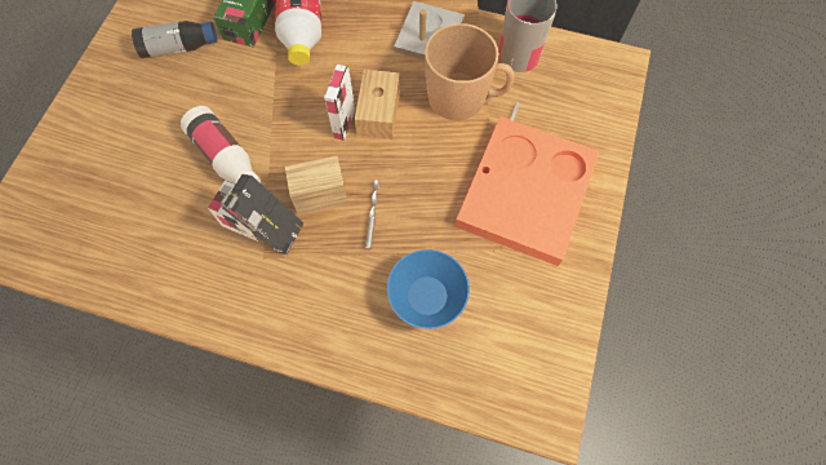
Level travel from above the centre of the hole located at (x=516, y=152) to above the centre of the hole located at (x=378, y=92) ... 205 millimetres
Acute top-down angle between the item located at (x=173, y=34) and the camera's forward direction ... 78°
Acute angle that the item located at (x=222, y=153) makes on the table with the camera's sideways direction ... 50°
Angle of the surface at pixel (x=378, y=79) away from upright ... 90°
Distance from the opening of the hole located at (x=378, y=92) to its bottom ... 9 millimetres
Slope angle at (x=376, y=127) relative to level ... 88°
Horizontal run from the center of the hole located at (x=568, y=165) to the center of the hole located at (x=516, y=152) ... 70 millimetres
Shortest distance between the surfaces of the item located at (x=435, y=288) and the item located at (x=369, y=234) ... 58 millimetres
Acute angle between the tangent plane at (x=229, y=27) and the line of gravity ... 1°
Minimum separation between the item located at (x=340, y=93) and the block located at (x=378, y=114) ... 9 millimetres
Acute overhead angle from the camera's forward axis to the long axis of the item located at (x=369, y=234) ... 5°
